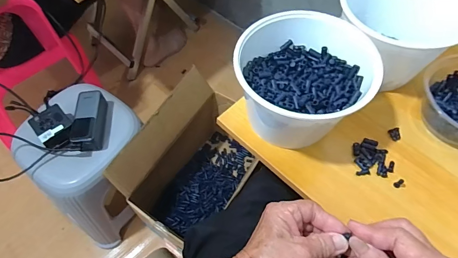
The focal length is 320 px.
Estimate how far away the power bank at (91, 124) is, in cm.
70.8
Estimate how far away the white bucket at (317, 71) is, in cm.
42.9
